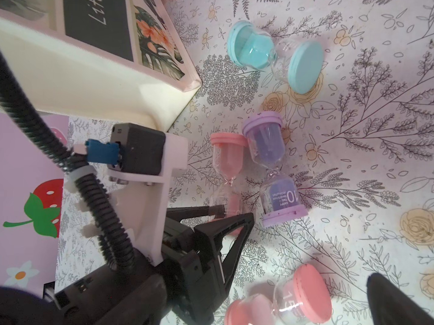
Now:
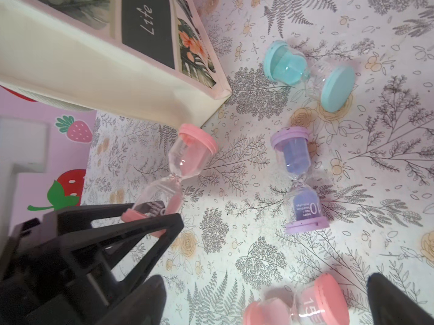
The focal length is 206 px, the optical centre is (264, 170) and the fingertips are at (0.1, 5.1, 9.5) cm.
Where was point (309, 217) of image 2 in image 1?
[286, 206]
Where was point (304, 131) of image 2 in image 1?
[275, 116]
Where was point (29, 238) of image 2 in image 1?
out of view
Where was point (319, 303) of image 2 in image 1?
[297, 296]
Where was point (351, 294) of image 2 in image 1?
[333, 283]
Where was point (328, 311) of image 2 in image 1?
[306, 303]
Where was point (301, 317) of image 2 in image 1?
[282, 312]
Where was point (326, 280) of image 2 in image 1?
[305, 272]
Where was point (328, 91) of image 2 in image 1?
[294, 69]
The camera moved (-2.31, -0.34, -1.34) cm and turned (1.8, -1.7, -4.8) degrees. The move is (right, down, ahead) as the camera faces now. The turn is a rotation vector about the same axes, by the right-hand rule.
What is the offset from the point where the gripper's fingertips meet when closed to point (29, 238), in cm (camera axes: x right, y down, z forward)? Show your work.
Match in image 1: out of view, so can't triangulate
Depth by eye ≈ 12.7 cm
Right of the camera ≈ -14.5 cm
Down from the camera ≈ 3.9 cm
Offset = (right, down, depth) − fingertips = (-14.5, 3.9, 12.7) − (0.1, 5.1, 9.5) = (-14.6, -1.2, 3.2) cm
Between the fingers? no
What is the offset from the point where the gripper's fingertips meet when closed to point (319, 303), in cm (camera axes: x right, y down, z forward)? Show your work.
Match in image 1: (297, 296)
Lens distortion: small
Without the rotation = (297, 296) rotated by (-1.8, 1.7, 4.8) degrees = (293, 308)
Parallax in x = 293 − 319 = -26 px
Pixels from centre = 293 − 264 = 29 px
Depth = (focal length × move right − pixels from centre × move ahead) ÷ parallax = (206 × (-2.31) − 29 × (-1.34)) ÷ (-26) = (-475.86 − (-38.86)) ÷ (-26) = -437 ÷ (-26) = 16.8 cm
Right of the camera ≈ 4.5 cm
Down from the camera ≈ 10.1 cm
Offset = (right, down, depth) − fingertips = (4.5, 10.1, 16.8) − (0.1, 5.1, 9.5) = (4.4, 5.0, 7.3) cm
Between the fingers? no
